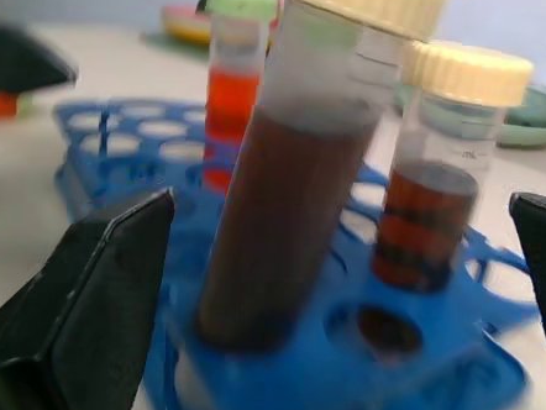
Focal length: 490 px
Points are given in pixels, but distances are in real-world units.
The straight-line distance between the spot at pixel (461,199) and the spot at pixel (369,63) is 7.2 cm.
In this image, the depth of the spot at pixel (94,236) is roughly 7.0 cm.
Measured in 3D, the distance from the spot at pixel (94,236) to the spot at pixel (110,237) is 0.2 cm.
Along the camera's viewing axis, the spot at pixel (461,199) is 14.8 cm out.
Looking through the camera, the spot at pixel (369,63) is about 9.4 cm away.
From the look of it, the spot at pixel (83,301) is 6.3 cm from the camera.
